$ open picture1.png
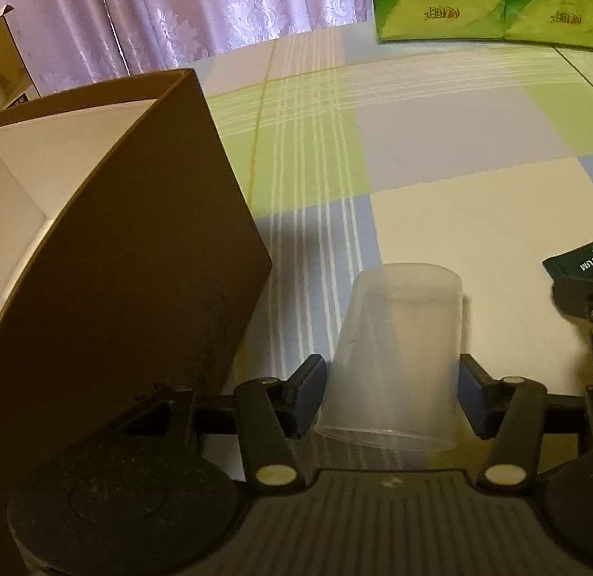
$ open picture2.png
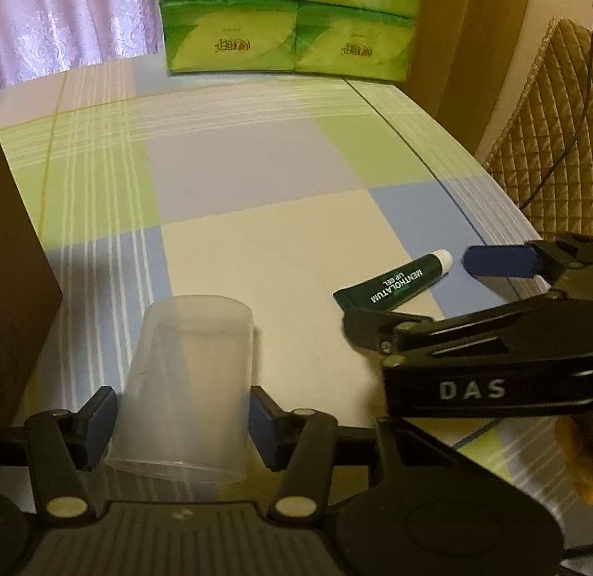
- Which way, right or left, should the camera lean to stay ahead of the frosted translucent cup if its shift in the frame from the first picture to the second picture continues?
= left
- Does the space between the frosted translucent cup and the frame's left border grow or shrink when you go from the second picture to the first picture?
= grow
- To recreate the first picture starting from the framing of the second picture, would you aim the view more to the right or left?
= left
